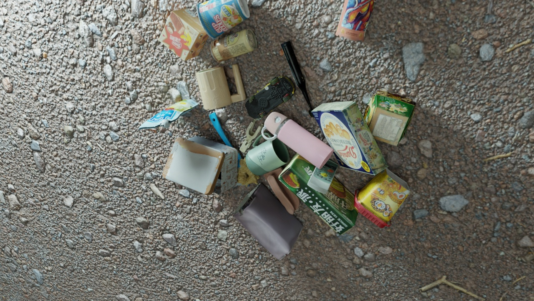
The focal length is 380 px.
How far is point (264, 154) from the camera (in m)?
1.07
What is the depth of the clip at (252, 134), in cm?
113.0
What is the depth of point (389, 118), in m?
0.89
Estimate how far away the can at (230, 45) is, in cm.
101.7
